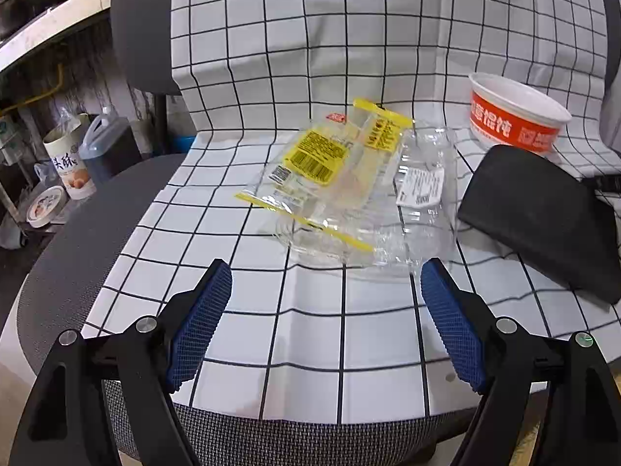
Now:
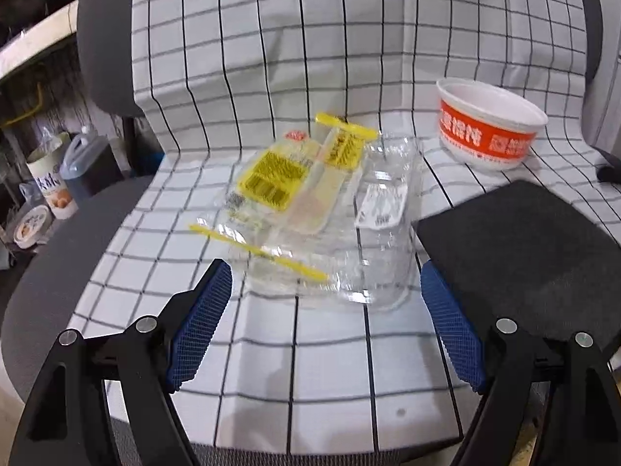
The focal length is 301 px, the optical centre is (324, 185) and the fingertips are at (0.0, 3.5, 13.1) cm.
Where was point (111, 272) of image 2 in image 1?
[144, 245]
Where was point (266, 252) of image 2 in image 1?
[314, 224]
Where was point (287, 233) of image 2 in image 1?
[332, 208]
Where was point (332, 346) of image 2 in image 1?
[381, 315]
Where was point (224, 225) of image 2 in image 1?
[271, 197]
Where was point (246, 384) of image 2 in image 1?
[296, 354]
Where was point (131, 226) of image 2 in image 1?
[164, 201]
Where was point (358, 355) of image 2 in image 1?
[407, 324]
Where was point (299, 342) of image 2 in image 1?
[348, 312]
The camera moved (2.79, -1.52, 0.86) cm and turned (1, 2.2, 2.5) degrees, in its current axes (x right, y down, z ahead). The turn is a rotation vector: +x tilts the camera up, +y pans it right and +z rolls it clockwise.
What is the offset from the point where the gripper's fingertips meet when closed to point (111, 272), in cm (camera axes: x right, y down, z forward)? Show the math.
Same point in image 1: (144, 245)
Lens distortion: too large to triangulate
Estimated depth ≈ 22.3 cm
Right of the camera ≈ -20.2 cm
Down from the camera ≈ 8.2 cm
From the fingertips = (right, down, depth) − fingertips = (-20.2, 8.2, 22.3) − (0.0, 3.5, 13.1) = (-20.2, 4.7, 9.2) cm
Between the fingers? no
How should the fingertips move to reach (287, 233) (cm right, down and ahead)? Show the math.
Same point in image 1: (332, 208)
Lens distortion: small
Without the rotation = (332, 208) rotated by (-1, -2.2, -2.5) degrees = (322, 213)
Shift in x = 322 − 287 = 35 px
Pixels from centre = 322 − 324 = -2 px
Depth = (focal length × move right − pixels from centre × move ahead) / shift = (301 × 2.79 − (-2) × 0.86) / 35 = (839.79 − (-1.72)) / 35 = 841.51 / 35 = 24.0 cm
Right of the camera = (x − centre x) × depth / focal length = (287 − 324) × 24.0 / 301 = -3.0 cm
Down from the camera = (y − centre y) × depth / focal length = (233 − 185) × 24.0 / 301 = 3.8 cm
From the fingertips = (right, down, depth) − fingertips = (-3.0, 3.8, 24.0) − (0.0, 3.5, 13.1) = (-3.0, 0.3, 10.9) cm
Between the fingers? no
